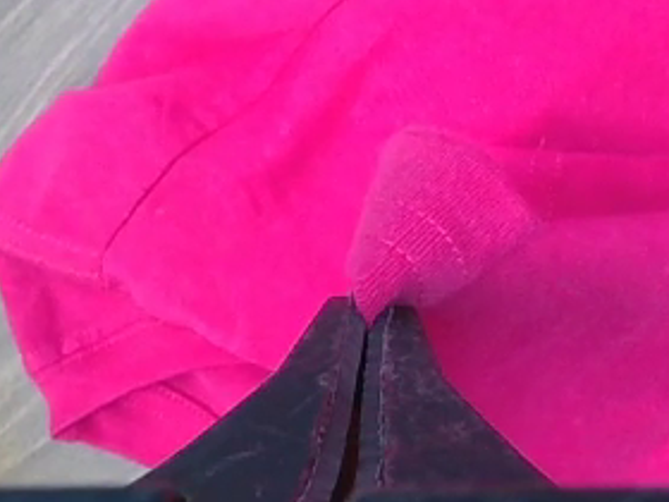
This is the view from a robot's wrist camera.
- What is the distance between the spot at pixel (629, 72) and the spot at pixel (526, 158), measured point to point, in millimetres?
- It comes to 35 mm.
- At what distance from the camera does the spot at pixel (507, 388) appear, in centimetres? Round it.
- The depth is 25 cm.
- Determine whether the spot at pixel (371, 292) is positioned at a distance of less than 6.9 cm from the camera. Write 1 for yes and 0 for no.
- 0
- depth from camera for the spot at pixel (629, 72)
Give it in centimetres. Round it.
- Looks like 24 cm.
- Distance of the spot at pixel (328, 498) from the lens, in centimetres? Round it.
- 8 cm or so.
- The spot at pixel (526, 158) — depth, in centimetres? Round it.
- Around 25 cm.
